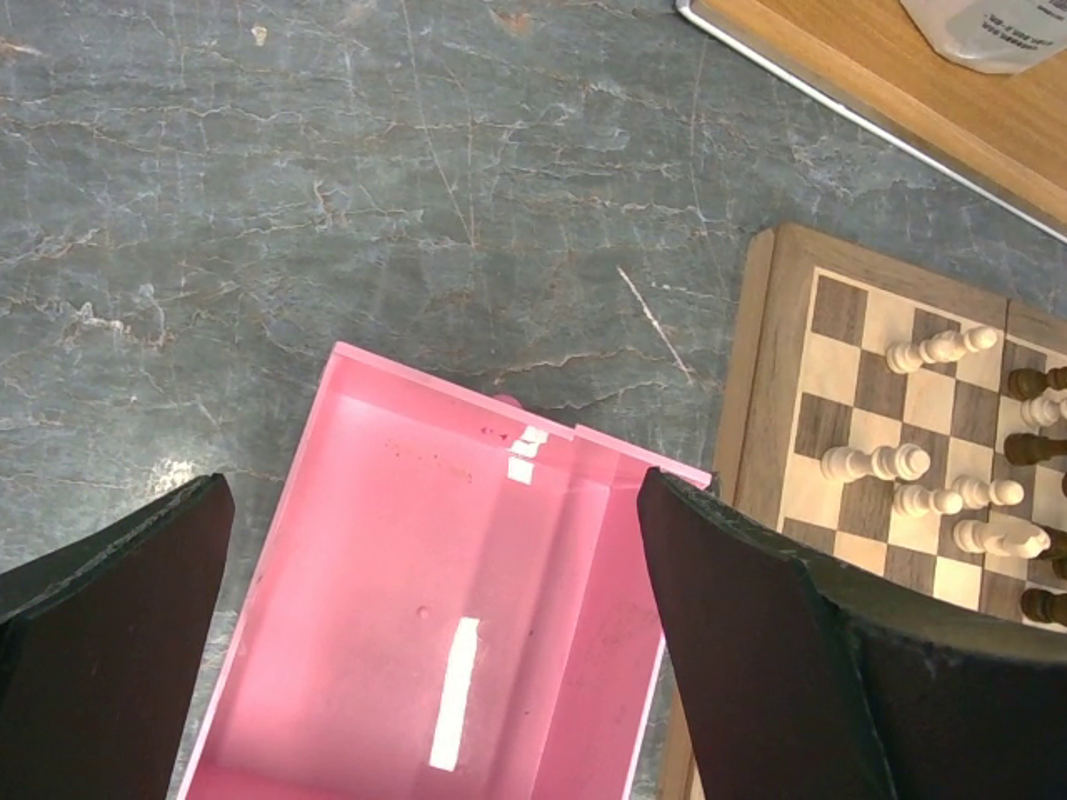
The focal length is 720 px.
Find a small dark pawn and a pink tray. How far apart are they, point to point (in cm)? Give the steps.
Small dark pawn: at (1027, 382), depth ≈ 36.8 cm
Pink tray: at (439, 674), depth ≈ 30.8 cm
Gap in the image plane ≈ 32.9 cm
Depth gap = 36.8 - 30.8 = 6.0 cm
Distance = √(gap in the image plane² + depth gap²) = √(32.9² + 6.0²) = 33.4 cm
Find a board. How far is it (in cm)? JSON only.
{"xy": [836, 300], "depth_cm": 35.6}
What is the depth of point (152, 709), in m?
0.108
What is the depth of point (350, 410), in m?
0.312
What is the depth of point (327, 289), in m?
0.320
